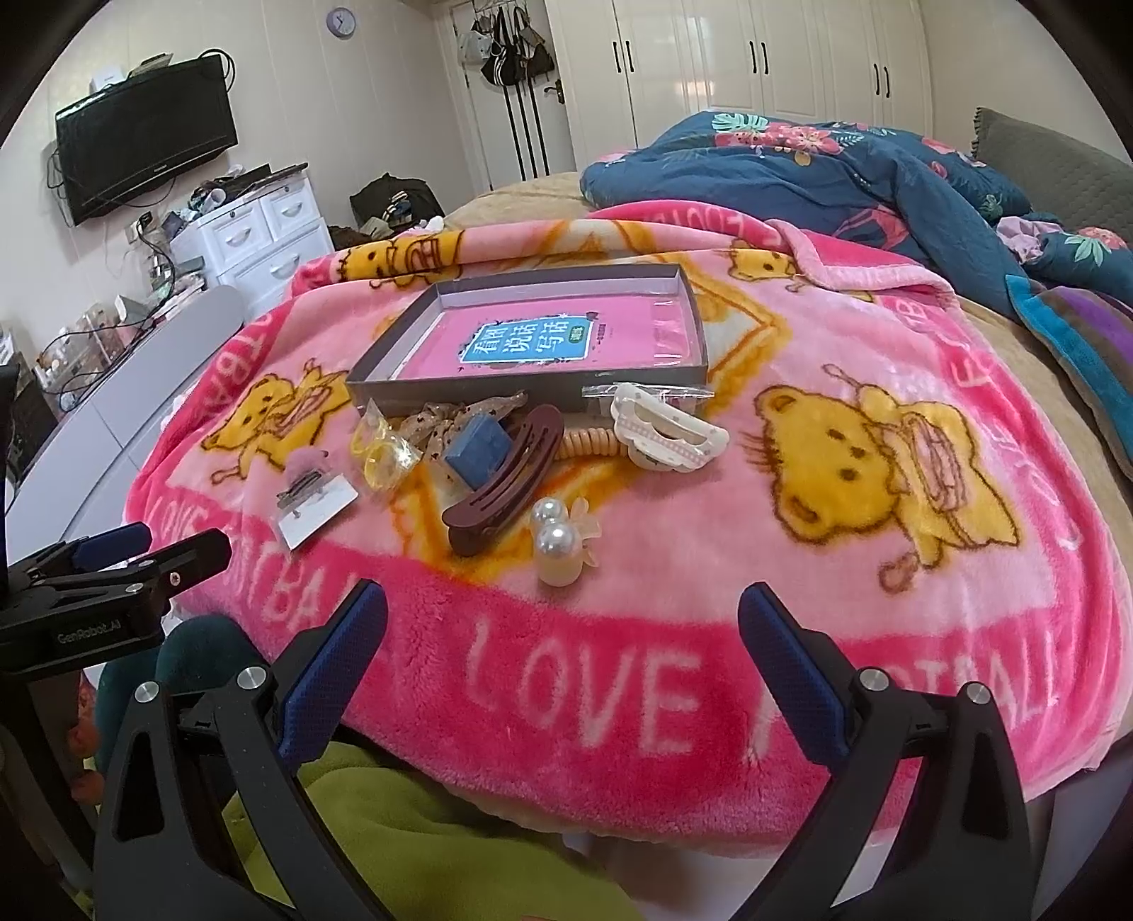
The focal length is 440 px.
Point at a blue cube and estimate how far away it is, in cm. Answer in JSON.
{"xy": [478, 452], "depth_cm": 27.0}
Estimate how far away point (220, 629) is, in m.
0.23
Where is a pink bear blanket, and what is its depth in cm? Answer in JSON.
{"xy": [891, 481], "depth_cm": 22.7}
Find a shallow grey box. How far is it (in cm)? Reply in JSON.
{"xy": [560, 388], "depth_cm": 31.4}
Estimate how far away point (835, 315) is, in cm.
38.0
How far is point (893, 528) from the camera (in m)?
0.20
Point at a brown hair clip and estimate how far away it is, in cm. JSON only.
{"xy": [474, 523], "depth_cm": 23.7}
